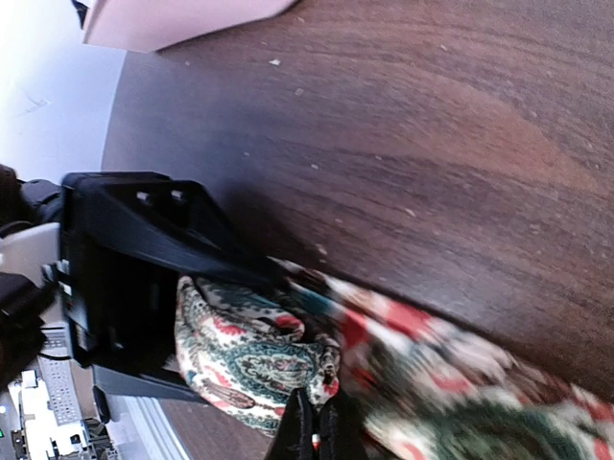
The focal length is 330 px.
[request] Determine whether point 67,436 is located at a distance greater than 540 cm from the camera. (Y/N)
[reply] N.
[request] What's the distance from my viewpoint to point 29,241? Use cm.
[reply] 10.4
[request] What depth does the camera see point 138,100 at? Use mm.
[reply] 319
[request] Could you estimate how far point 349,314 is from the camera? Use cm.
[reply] 10.3
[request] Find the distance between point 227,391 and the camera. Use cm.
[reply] 9.3
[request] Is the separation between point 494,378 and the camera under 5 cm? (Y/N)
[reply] N.
